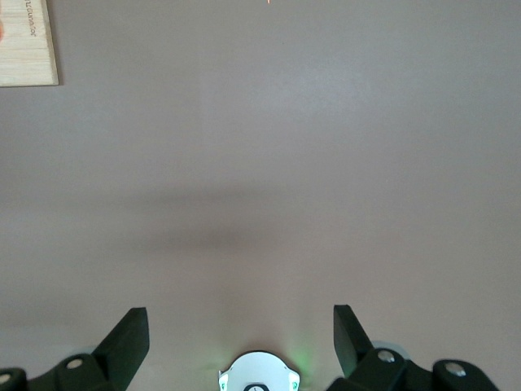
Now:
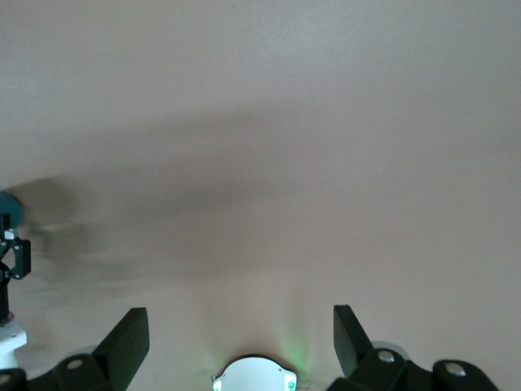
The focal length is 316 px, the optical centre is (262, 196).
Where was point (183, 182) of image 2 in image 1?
[224, 175]
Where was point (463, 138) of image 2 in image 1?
[457, 161]
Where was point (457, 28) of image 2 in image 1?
[451, 75]
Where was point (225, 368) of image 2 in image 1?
[232, 362]
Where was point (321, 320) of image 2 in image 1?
[327, 319]
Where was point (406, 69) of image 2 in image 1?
[412, 102]
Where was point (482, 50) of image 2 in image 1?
[470, 94]
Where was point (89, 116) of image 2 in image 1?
[157, 112]
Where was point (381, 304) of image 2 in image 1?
[383, 308]
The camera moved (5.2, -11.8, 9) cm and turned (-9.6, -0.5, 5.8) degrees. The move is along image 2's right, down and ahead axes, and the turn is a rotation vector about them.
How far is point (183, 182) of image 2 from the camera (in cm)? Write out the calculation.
In image 1: (224, 175)
Lens distortion: small
Without the rotation = (224, 175) rotated by (9.6, 0.5, -5.8) degrees = (221, 125)
Parallax in y = 125 - 182 = -57 px
Pixels from centre = 125 - 196 = -71 px
Depth = (focal length × move down - pixels from centre × move ahead) / parallax = (316 × (-11.8) - (-71) × 9) / (-57) = (-3728.8 - (-639)) / (-57) = -3089.8 / (-57) = 54.2 cm
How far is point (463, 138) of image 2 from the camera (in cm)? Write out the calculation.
In image 1: (457, 161)
Lens distortion: small
Without the rotation = (457, 161) rotated by (9.6, 0.5, -5.8) degrees = (461, 85)
Parallax in y = 85 - 138 = -53 px
Pixels from centre = 85 - 196 = -111 px
Depth = (focal length × move down - pixels from centre × move ahead) / parallax = (316 × (-11.8) - (-111) × 9) / (-53) = (-3728.8 - (-999)) / (-53) = -2729.8 / (-53) = 51.5 cm
